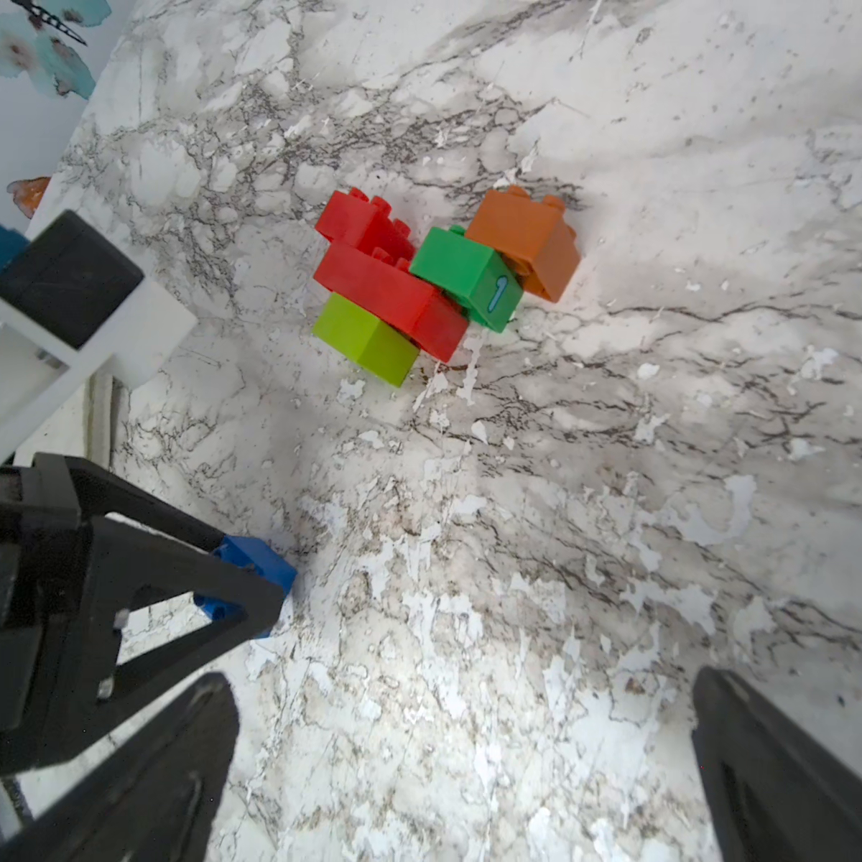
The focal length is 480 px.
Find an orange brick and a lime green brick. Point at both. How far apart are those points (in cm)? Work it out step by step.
Orange brick: at (524, 228), depth ≈ 16.9 cm
Lime green brick: at (351, 330), depth ≈ 19.6 cm
Gap across the image ≈ 7.2 cm
Depth gap = 19.6 − 16.9 = 2.7 cm
Total distance = √(gap across the image² + depth gap²) = √(7.2² + 2.7²) = 7.7 cm
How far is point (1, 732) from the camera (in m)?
0.130
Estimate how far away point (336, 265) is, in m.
0.208
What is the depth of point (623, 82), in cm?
20.1
